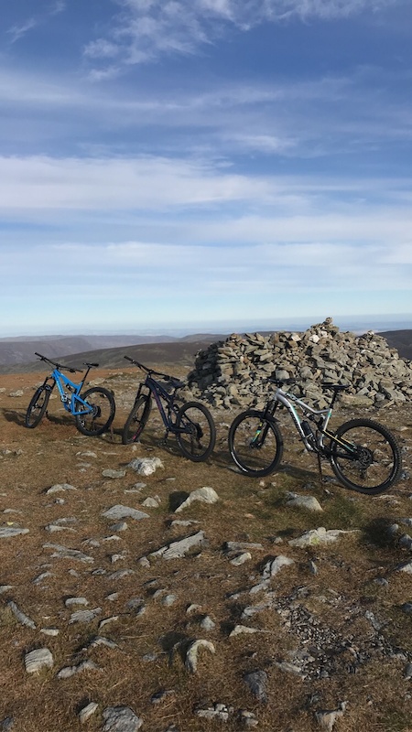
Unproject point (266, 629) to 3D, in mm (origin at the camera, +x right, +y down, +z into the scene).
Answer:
(555, 2407, 4691)

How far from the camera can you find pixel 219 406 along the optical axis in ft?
60.5

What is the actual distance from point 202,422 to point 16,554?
9044 millimetres

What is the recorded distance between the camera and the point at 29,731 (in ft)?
11.7

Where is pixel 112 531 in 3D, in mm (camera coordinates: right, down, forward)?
(-1306, 2300, 7164)

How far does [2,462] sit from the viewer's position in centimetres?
1027

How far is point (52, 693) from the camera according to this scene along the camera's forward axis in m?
3.92

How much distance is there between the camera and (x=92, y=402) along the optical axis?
13.5 meters

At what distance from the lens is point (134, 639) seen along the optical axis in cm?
461

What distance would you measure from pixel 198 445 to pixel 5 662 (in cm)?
670

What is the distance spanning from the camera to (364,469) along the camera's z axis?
8.73m

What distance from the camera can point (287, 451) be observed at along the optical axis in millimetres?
11625

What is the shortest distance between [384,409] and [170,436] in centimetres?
803

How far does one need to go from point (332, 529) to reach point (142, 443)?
5771 mm

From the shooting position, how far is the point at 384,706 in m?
3.75

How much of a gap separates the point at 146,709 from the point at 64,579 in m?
2.26

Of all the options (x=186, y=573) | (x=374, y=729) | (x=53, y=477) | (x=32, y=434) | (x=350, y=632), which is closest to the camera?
(x=374, y=729)

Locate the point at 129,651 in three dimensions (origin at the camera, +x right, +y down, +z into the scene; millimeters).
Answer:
(-653, 2443, 4395)

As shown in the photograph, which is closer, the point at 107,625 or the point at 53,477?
the point at 107,625

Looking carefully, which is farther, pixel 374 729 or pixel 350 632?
pixel 350 632

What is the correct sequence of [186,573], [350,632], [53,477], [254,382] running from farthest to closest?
[254,382] → [53,477] → [186,573] → [350,632]

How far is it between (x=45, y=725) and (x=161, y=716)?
0.81m

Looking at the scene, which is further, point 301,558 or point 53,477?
point 53,477
